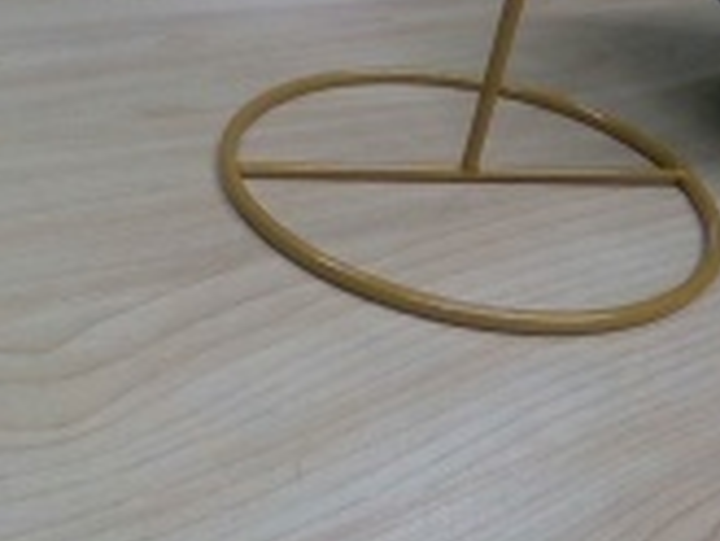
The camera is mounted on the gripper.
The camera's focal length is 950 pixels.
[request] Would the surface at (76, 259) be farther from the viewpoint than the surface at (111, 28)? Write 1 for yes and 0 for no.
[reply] 0
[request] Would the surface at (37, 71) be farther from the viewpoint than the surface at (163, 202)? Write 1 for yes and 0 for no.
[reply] 1
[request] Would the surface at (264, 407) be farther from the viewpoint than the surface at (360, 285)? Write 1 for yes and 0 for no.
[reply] 0
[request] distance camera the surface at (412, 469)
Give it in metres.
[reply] 0.201 m
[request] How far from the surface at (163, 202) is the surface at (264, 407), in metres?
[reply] 0.091 m
